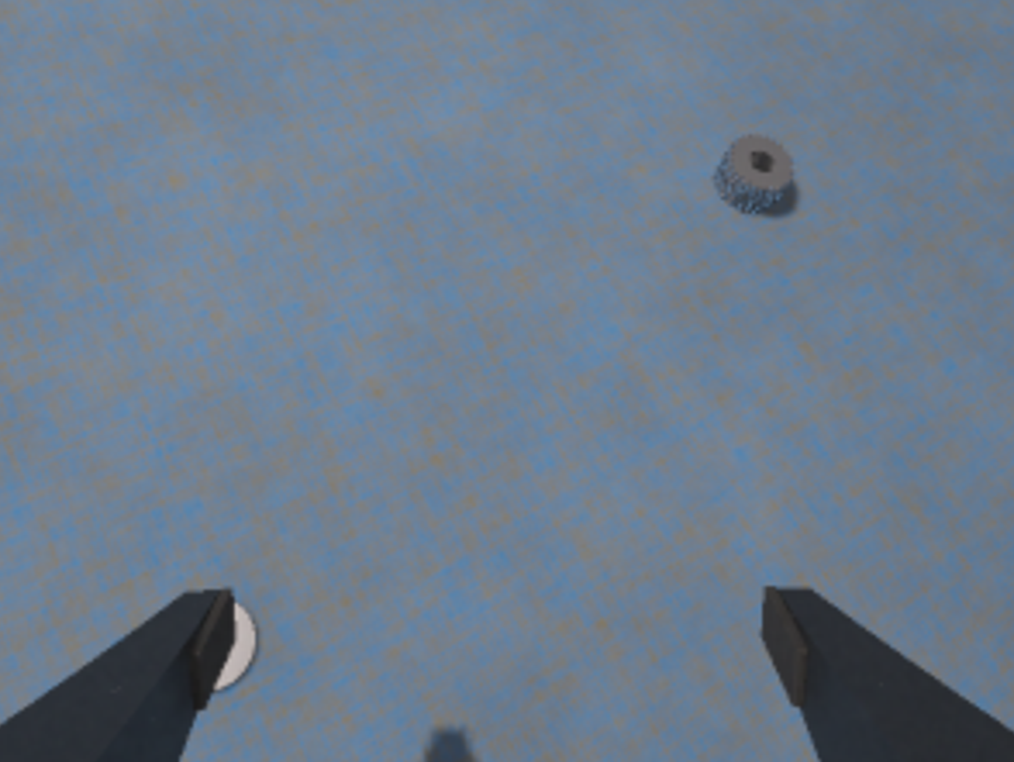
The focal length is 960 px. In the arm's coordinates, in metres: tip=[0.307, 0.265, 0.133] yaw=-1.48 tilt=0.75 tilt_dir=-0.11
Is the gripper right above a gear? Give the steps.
Gear: at (753, 174)
Spot straight below the gripper: (427, 682)
Gap right in the image: about 0.112 m
Gap up in the image: about 0.172 m
Image right, in the arm's axes = (cos(yaw), sin(yaw)) = (cos(-1.48), sin(-1.48)) = (0.091, -0.996)
Image up, in the arm's axes = (-sin(yaw), cos(yaw)) = (0.996, 0.091)
Move = gap right * image right + gap up * image up = 0.112 * (0.091, -0.996) + 0.172 * (0.996, 0.091) = (0.182, -0.096) m
Goal = tip + move = (0.307, 0.265) + (0.182, -0.096) = (0.489, 0.169) m
Distance to move = sqrt(0.182^2 + (-0.096)^2) = 0.206 m
Lined up (within 0.02 m)? 0.206 >= 0.02, so no
